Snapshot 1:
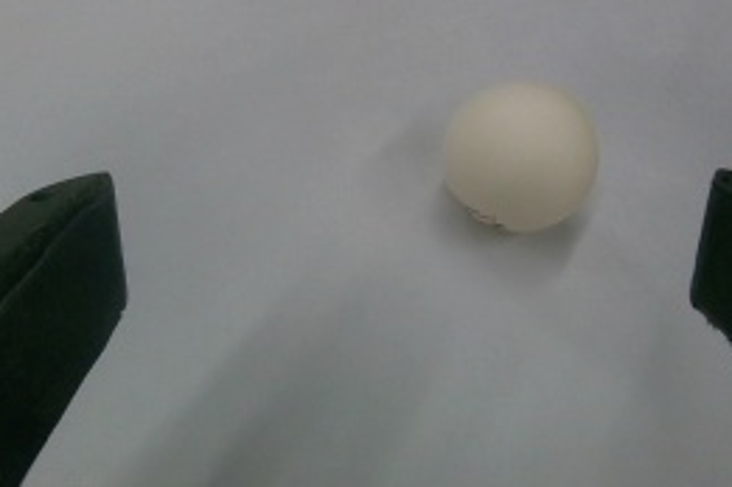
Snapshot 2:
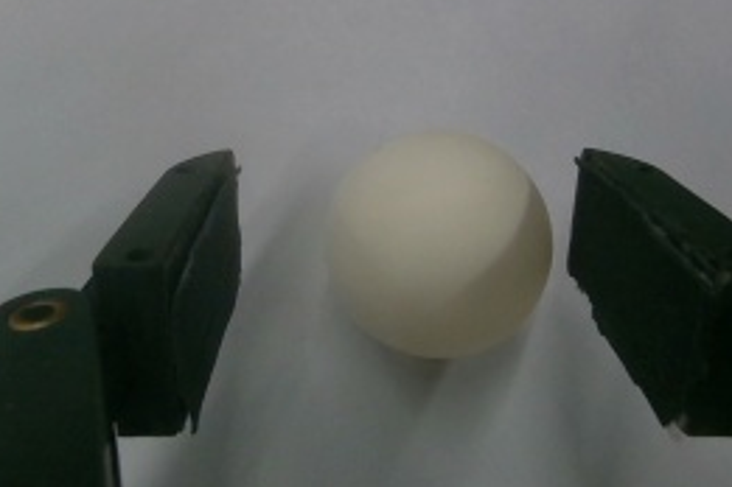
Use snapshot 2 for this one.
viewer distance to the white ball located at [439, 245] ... 81 mm
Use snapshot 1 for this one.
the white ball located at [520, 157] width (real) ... 39 mm
